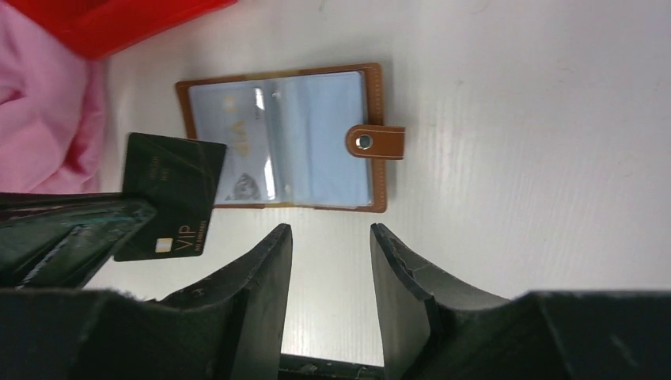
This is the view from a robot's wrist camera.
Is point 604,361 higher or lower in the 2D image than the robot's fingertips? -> Lower.
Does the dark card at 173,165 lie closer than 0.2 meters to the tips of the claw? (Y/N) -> Y.
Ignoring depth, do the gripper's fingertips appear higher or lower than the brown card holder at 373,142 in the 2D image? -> Lower.
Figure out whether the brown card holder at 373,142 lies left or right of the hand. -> Right.
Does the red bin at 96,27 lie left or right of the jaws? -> Left.
